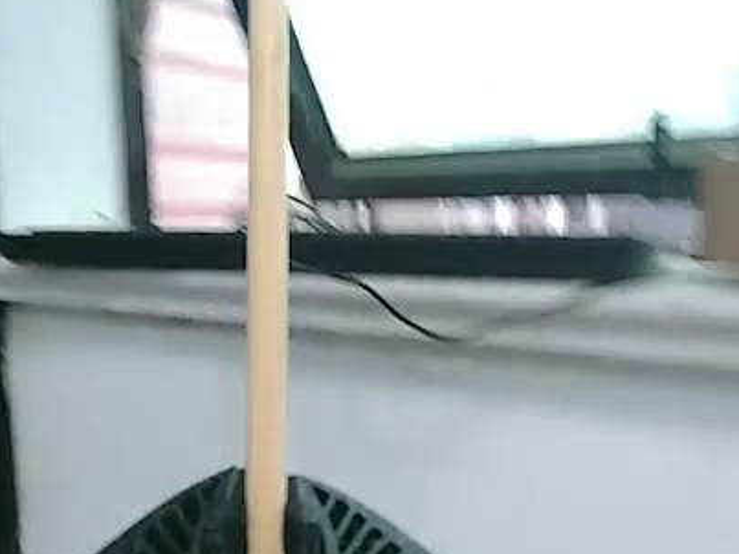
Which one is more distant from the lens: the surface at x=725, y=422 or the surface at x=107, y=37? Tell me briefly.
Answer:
The surface at x=107, y=37 sits farther back.
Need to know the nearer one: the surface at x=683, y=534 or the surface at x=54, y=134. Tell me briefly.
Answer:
Going with the surface at x=683, y=534.
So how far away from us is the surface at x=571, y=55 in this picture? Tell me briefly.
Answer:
71.3 centimeters, roughly.
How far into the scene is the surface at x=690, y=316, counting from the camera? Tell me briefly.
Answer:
38.0 centimeters, roughly.
